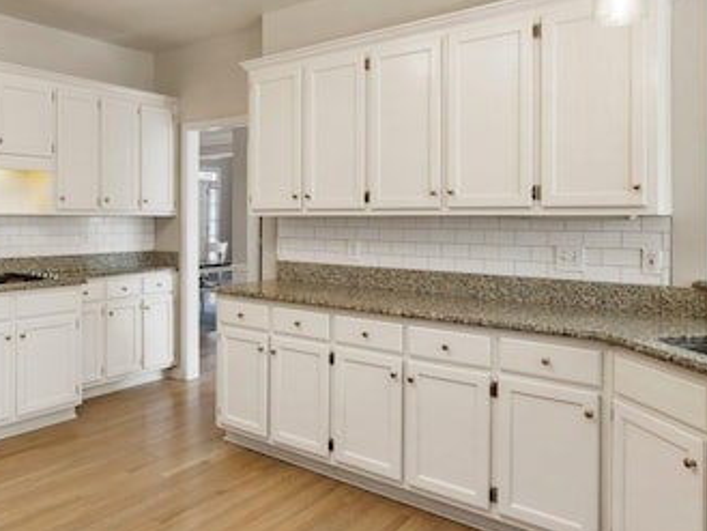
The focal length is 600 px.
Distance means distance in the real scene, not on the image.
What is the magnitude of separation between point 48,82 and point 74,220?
3.84 ft

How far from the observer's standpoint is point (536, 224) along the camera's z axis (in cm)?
325

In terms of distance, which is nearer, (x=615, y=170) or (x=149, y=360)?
(x=615, y=170)

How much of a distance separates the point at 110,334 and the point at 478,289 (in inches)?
112

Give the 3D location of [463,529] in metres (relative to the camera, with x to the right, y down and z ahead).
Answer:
(0.47, 1.18, 2.93)

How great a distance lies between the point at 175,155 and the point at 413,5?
2.52 meters

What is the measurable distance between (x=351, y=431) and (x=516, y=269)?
1.21 meters

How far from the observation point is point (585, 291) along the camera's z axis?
123 inches

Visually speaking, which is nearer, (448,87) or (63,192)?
(448,87)

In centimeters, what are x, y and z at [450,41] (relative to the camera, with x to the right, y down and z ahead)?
(48, -115, 309)

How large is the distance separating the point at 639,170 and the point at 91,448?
3312 mm

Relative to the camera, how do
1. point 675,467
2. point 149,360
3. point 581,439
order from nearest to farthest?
point 675,467 → point 581,439 → point 149,360

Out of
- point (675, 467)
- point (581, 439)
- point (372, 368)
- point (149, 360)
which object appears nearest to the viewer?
point (675, 467)

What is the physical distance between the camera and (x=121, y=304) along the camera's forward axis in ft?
15.3

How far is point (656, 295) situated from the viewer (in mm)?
2981

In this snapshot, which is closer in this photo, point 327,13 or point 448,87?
point 448,87

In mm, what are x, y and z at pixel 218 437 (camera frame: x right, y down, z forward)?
(-877, 1081, 3872)

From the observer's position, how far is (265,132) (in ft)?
12.5

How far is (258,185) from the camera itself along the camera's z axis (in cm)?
387

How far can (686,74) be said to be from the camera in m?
2.83

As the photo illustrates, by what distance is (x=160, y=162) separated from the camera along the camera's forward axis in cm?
490

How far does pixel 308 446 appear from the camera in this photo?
3363 millimetres

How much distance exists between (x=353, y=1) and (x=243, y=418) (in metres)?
2.69
